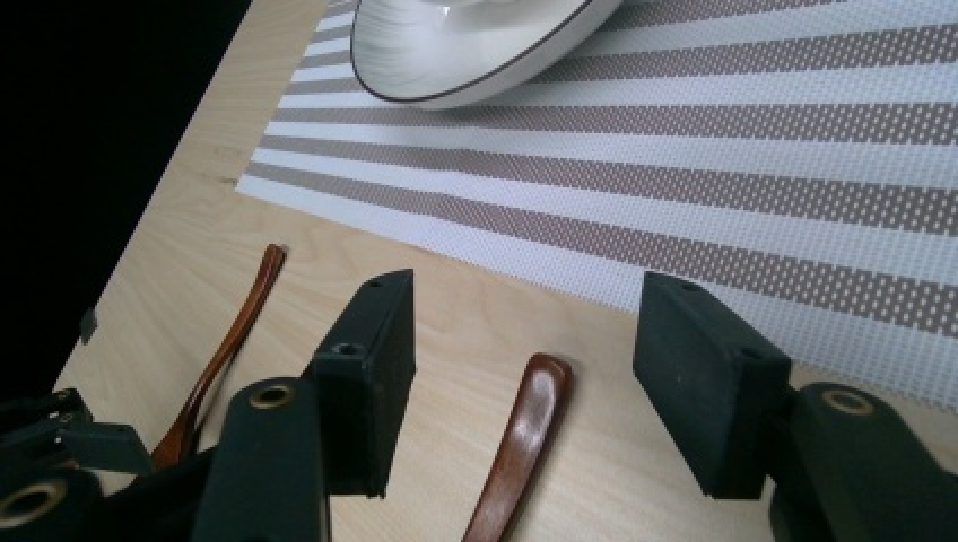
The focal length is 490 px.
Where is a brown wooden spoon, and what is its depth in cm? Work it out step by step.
Pixel: (520, 446)
Edge pixels: (499, 445), (539, 460)
Size in pixels = √((539 - 499)² + (460 - 445)²) = 43 px
Real size ≈ 1.3 cm
Distance from the camera = focal length · real size / size in pixels = 490 · 1.3 / 43 = 14.8 cm
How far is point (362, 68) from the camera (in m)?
0.24
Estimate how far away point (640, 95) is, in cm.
17.3
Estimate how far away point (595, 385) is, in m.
0.15
